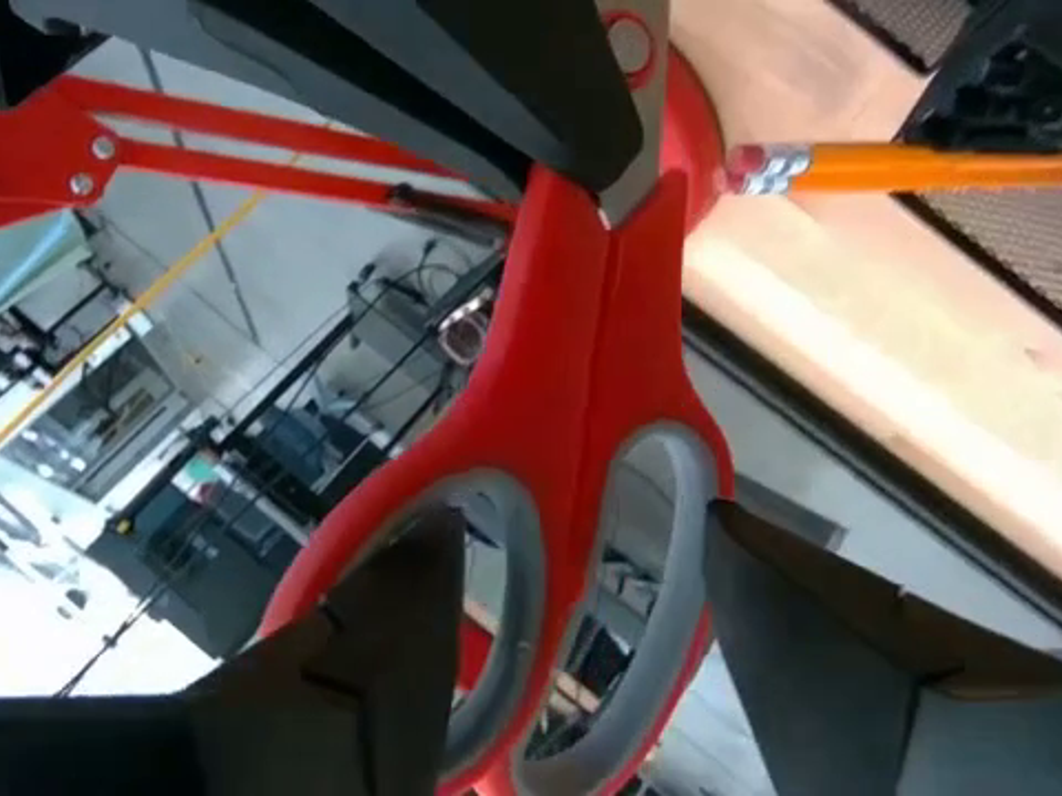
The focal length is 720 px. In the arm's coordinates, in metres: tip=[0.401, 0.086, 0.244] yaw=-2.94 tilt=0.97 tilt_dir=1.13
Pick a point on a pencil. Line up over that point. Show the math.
Pencil: pixel (948, 164)
Where the gripper would land: (969, 67)
Offset right in the image ≈ 0.008 m (measured in the arm's xy plane; from this camera angle, the point appears left of the landing spot)
Offset up in the image ≈ -0.024 m
Image right, in the arm's axes = (cos(yaw), sin(yaw)) = (cos(-2.94), sin(-2.94)) = (-0.980, -0.200)
Image up, in the arm's axes = (-sin(yaw), cos(yaw)) = (0.200, -0.980)
Move = offset right × image right + offset up × image up = 0.008 × (-0.980, -0.200) + (-0.024) × (0.200, -0.980) = (-0.013, 0.022) m
New position = tip + move = (0.401, 0.086) + (-0.013, 0.022) = (0.388, 0.108) m
Length of the move = √((-0.013)² + 0.022²) = 0.026 m
Lined up already (within 0.02 m)? 0.026 ≥ 0.02, so no
